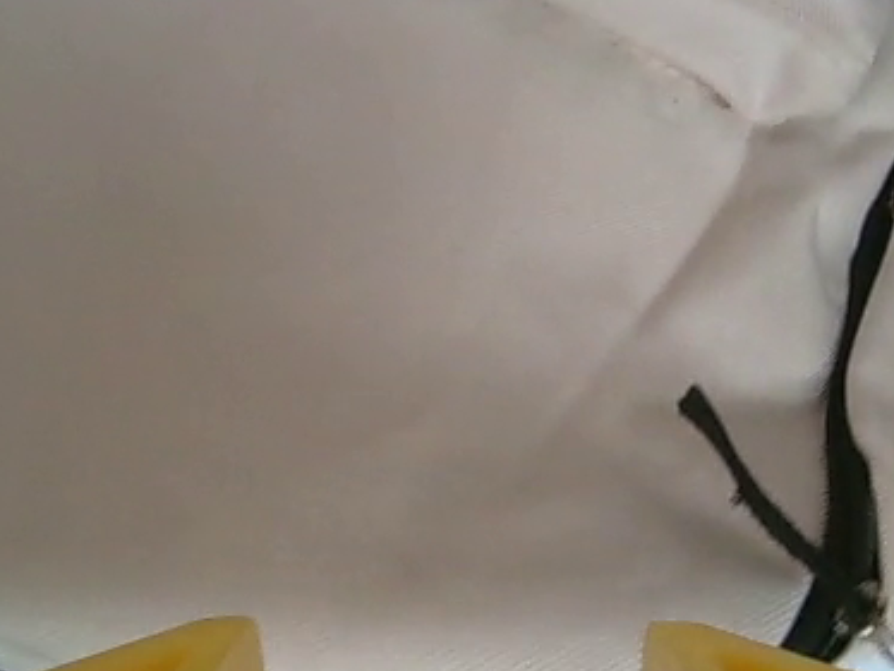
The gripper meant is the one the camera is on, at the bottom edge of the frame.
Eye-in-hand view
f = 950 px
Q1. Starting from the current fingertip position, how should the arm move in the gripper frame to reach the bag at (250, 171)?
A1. 0.040 metres left; 0.015 metres up; 0.111 metres forward

